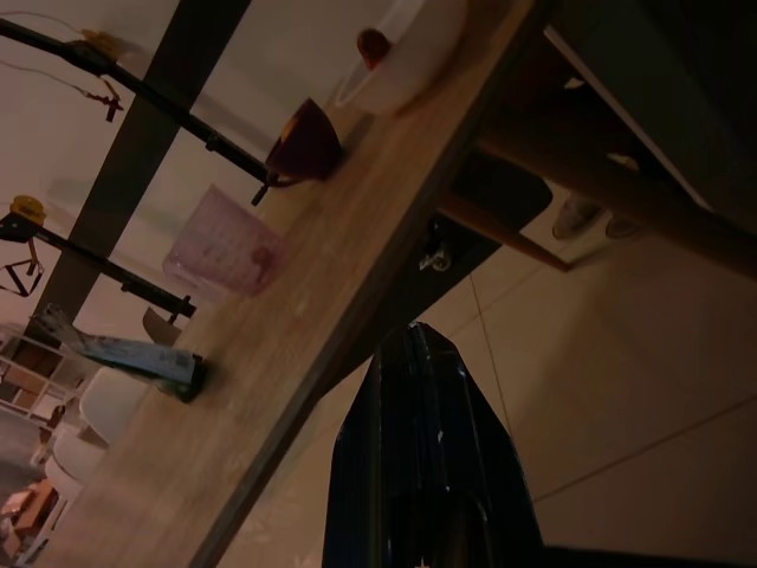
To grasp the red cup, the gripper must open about 7 centimeters.
